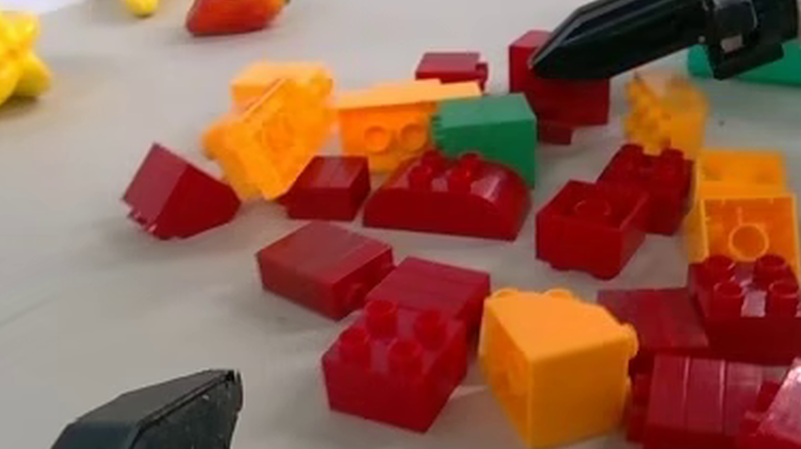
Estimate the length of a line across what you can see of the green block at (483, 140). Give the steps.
Actual size ≈ 4.1 cm
Edge pixels: (433, 140), (537, 140)
Apparent size = 537 - 433 = 104 px
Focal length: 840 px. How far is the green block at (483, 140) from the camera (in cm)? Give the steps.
Depth = focal length * actual size / apparent size = 840 * 4.1 / 104 = 33.1 cm
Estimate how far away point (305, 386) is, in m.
0.241
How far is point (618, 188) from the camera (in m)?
0.294
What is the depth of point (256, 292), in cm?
28.4
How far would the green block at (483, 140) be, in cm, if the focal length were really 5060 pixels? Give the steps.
Depth = focal length * actual size / apparent size = 5060 * 4.1 / 104 = 199.5 cm
